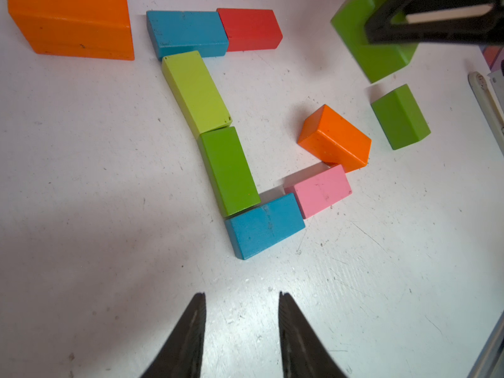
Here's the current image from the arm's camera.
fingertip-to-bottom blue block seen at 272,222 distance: 74 mm
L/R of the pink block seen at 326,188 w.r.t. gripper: Right
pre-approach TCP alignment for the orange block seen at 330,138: Right: 78 mm and up: 40 mm
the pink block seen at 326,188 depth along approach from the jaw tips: 103 mm
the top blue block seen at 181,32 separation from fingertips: 181 mm
